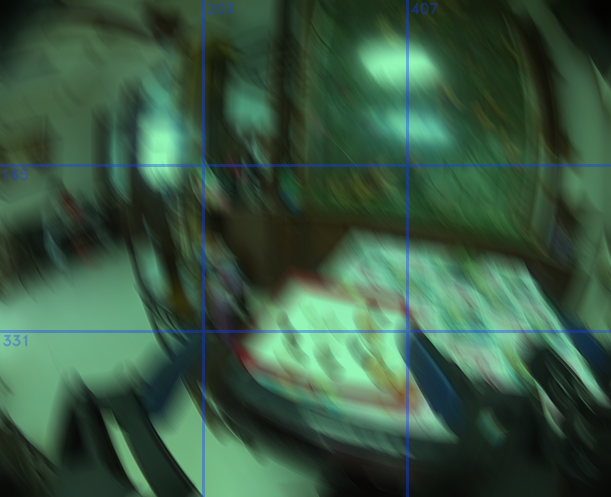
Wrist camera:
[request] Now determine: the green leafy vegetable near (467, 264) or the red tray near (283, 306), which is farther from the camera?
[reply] The green leafy vegetable.
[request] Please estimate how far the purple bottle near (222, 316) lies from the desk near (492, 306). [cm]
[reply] ~80.9 cm.
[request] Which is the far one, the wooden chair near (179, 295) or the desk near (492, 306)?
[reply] The wooden chair.
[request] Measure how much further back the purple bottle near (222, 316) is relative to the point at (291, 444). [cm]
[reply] ~47.4 cm.
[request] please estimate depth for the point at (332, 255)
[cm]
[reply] ~175.6 cm.
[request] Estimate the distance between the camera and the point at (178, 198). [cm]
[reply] ~204.4 cm.
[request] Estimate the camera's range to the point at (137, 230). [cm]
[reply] ~301.4 cm.
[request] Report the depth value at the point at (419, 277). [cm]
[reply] ~65.1 cm.
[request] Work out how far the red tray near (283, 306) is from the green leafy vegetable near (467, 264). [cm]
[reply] ~59.3 cm.
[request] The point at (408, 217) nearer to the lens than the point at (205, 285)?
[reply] No.
